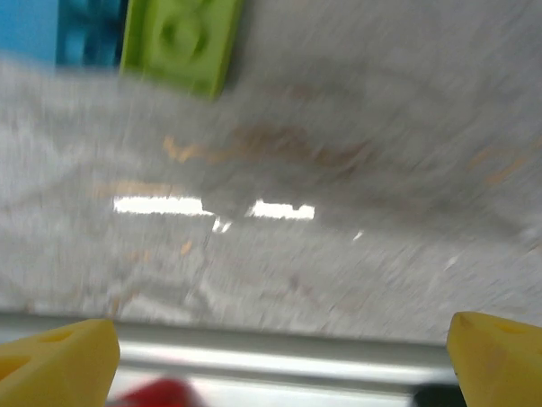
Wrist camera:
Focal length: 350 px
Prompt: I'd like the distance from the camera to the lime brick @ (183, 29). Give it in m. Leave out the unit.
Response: 0.110

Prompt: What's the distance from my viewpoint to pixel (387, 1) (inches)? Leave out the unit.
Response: 4.2

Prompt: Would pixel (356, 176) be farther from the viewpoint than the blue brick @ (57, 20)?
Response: Yes

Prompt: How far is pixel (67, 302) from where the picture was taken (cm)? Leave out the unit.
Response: 16.8

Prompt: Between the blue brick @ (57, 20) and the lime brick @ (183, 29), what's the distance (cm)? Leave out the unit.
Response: 3.4

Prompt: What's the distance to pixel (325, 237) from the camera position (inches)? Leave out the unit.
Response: 5.5

